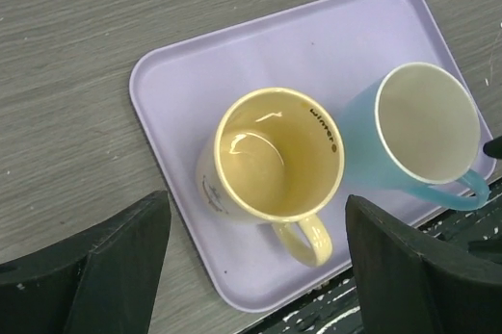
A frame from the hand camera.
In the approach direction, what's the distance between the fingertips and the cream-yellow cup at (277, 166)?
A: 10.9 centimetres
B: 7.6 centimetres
A: 10.9 centimetres
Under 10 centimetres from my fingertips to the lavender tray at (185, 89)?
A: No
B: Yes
A: No
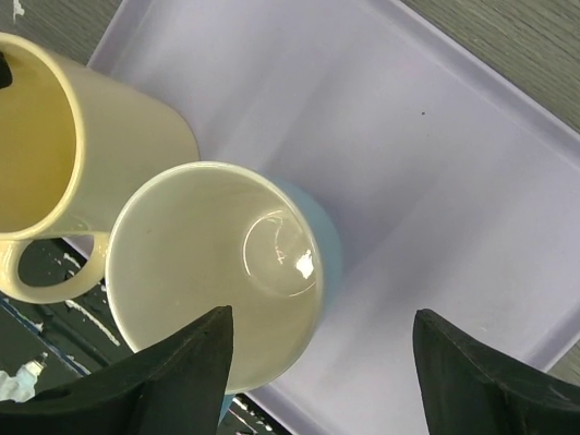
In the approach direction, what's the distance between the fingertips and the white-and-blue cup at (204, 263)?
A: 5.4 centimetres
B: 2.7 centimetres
A: 5.4 centimetres
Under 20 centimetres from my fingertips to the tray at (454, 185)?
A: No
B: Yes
B: Yes
